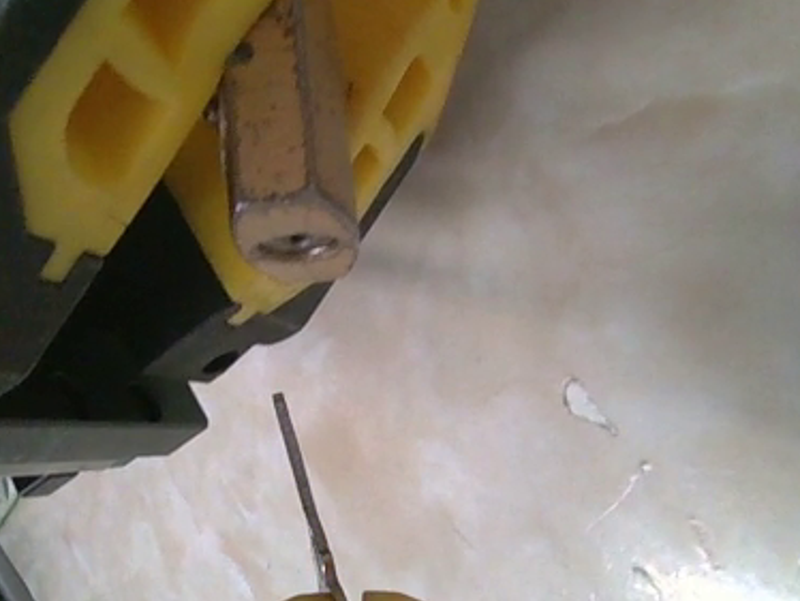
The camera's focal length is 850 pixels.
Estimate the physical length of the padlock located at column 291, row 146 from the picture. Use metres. Maybe 0.031 m.
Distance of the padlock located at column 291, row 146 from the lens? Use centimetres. Somewhere near 7.8 cm.
